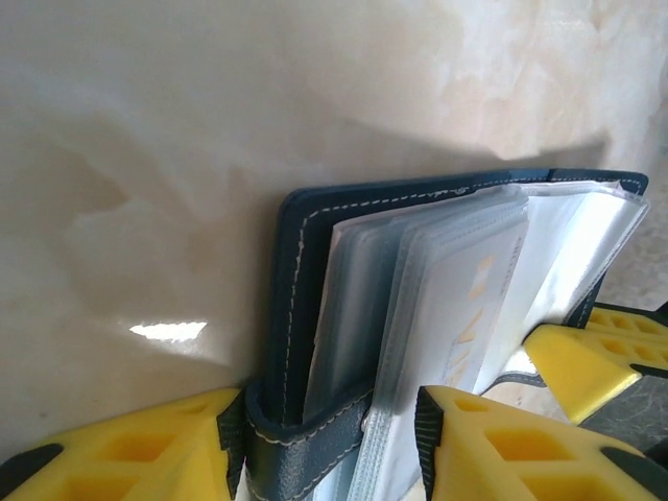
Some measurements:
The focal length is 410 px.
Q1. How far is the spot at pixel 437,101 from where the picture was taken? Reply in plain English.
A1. Measured from the camera, the spot at pixel 437,101 is 9.2 centimeters away.

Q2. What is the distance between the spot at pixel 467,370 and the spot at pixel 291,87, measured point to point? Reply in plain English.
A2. As the crow flies, the spot at pixel 467,370 to the spot at pixel 291,87 is 9.8 centimeters.

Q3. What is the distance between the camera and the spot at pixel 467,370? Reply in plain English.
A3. Seen from the camera, the spot at pixel 467,370 lies at a depth of 12.5 centimeters.

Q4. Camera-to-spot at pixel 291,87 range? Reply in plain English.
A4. Judging by eye, the spot at pixel 291,87 is 6.9 centimeters from the camera.

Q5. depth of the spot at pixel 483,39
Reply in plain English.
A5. From the viewpoint of this photo, the spot at pixel 483,39 is 9.4 centimeters away.

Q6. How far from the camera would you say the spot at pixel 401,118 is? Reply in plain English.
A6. The z-distance from the camera to the spot at pixel 401,118 is 8.7 centimeters.

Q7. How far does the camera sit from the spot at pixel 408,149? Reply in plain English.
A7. In camera coordinates, the spot at pixel 408,149 has a depth of 9.3 centimeters.

